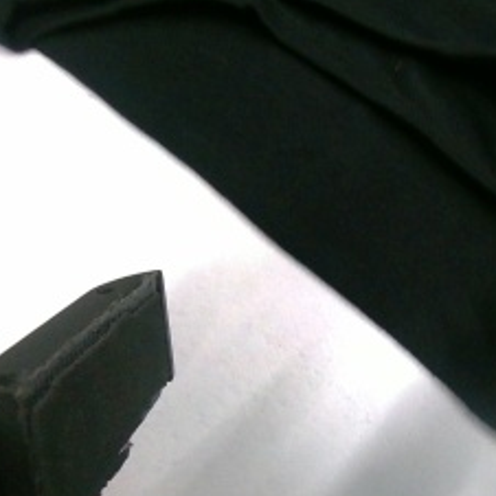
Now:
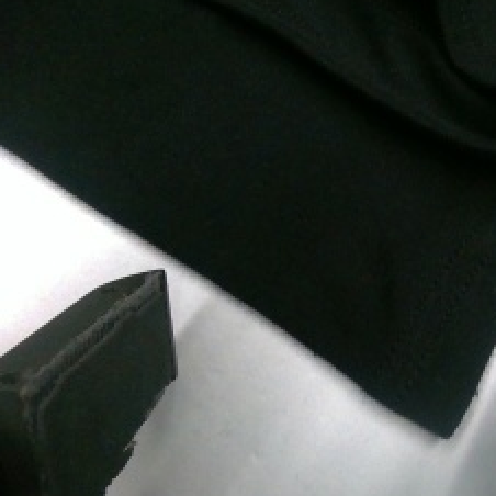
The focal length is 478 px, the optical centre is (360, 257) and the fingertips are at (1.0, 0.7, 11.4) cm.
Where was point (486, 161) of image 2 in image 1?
out of view
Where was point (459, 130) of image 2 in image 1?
out of view
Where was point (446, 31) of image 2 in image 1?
out of view
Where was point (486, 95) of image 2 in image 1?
out of view
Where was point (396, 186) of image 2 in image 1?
out of view
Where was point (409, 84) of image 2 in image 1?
out of view
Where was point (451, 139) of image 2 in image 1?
out of view
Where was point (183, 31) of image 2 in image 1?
[345, 120]
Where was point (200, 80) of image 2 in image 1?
[357, 158]
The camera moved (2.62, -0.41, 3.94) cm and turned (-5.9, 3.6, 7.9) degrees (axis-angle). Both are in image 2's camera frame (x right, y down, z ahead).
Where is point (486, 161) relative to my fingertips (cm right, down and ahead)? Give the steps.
Match in image 1: out of view, so can't triangulate
Depth: about 12.7 cm
Right of the camera = (x - centre x) * depth / focal length = (486 - 360) * 12.7 / 478 = 3.3 cm
Down from the camera = (y - centre y) * depth / focal length = (161 - 257) * 12.7 / 478 = -2.6 cm
Offset = (right, down, depth) - fingertips = (3.3, -2.6, 12.7) - (1.0, 0.7, 11.4) = (2.3, -3.3, 1.3) cm
Between the fingers? no
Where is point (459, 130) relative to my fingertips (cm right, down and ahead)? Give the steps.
Match in image 1: out of view, so can't triangulate
Depth: about 12.2 cm
Right of the camera = (x - centre x) * depth / focal length = (459 - 360) * 12.2 / 478 = 2.5 cm
Down from the camera = (y - centre y) * depth / focal length = (130 - 257) * 12.2 / 478 = -3.2 cm
Offset = (right, down, depth) - fingertips = (2.5, -3.2, 12.2) - (1.0, 0.7, 11.4) = (1.5, -3.9, 0.8) cm
Between the fingers? no
